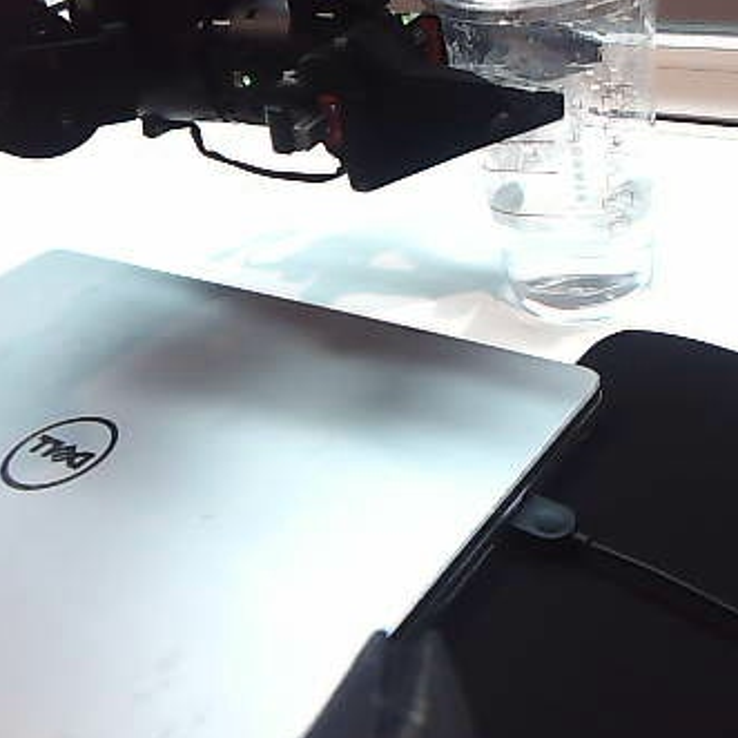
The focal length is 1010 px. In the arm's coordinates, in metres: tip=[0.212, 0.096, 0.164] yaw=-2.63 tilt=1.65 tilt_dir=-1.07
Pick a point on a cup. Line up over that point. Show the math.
Cup: pixel (569, 128)
Going straight down, the gripper lands: below the picture
Error right in the picture ≈ 0.022 m
Error up in the picture ≈ 0.304 m
Picture right, in the arm's axes = (cos(yaw), sin(yaw)) = (cos(-2.63), sin(-2.63)) = (-0.872, -0.490)
Picture up, in the arm's axes = (-sin(yaw), cos(yaw)) = (0.490, -0.872)
Move = error right · picture right + error up · picture up = 0.022 · (-0.872, -0.490) + 0.304 · (0.490, -0.872) = (0.130, -0.276) m
Goal = tip + move = (0.212, 0.096) + (0.130, -0.276) = (0.342, -0.180) m
Distance to move = √(0.130² + (-0.276)²) = 0.305 m
Lined up before moving (within 0.02 m)? 0.305 ≥ 0.02, so no
